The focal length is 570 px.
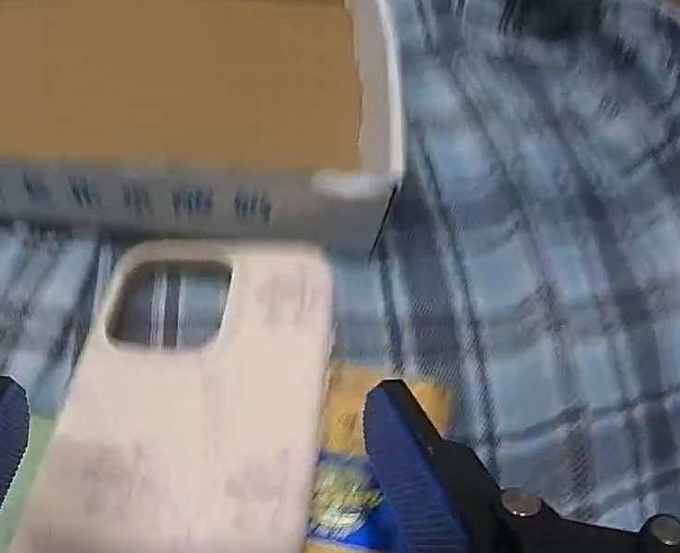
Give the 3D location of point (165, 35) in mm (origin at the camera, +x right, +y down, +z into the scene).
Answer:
(-84, -123, 258)

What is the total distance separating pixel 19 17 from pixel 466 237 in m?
0.266

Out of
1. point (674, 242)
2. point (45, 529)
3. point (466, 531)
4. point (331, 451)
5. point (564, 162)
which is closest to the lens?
point (466, 531)

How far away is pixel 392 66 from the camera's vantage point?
0.200 metres

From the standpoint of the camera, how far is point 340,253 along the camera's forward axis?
0.644ft

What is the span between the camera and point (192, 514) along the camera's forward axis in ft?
0.403

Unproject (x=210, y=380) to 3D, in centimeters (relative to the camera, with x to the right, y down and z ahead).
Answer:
(-3.4, 2.8, 14.5)

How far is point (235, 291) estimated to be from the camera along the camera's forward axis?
6.40 inches

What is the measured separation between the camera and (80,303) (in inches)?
6.81

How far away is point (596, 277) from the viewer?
0.213m

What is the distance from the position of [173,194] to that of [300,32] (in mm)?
147

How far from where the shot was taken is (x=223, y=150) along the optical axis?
8.64 inches

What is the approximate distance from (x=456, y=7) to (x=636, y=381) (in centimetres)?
22.1

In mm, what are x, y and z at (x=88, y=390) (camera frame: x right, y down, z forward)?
(-66, 32, 140)

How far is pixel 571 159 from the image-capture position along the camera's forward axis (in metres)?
0.250

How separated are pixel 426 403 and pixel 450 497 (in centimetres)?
7.4

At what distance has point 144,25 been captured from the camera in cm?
26.2

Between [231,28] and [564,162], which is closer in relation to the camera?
[564,162]

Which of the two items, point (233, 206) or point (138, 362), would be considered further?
point (233, 206)

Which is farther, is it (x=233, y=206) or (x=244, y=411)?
(x=233, y=206)

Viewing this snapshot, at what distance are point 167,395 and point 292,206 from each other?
2.74 inches

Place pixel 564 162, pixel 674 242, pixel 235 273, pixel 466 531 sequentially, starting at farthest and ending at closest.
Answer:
pixel 564 162, pixel 674 242, pixel 235 273, pixel 466 531

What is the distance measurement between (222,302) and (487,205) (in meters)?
0.111
